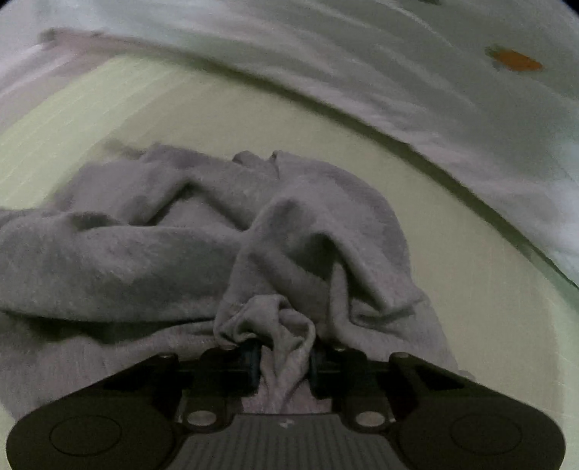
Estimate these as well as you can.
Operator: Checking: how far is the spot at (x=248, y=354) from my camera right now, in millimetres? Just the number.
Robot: 96
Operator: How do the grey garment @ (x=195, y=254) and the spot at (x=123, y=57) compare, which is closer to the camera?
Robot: grey garment @ (x=195, y=254)
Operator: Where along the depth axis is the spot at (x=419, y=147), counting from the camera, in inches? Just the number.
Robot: 13.2
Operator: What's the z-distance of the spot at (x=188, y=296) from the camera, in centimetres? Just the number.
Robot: 13.9
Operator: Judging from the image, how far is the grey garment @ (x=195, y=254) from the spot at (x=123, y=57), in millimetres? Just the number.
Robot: 465
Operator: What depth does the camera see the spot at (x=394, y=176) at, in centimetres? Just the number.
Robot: 32.7
